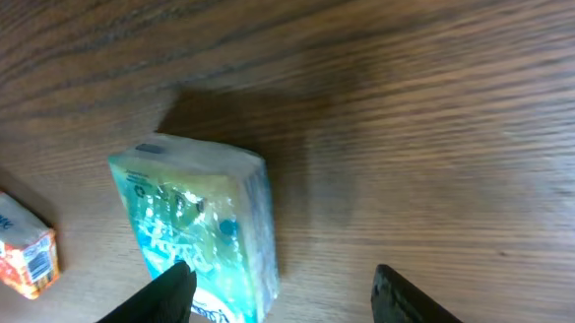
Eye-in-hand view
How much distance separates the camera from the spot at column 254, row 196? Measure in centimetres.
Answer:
10.3
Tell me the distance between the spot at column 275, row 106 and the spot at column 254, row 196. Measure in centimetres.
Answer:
2.9
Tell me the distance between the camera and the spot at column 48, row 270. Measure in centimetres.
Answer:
23.2
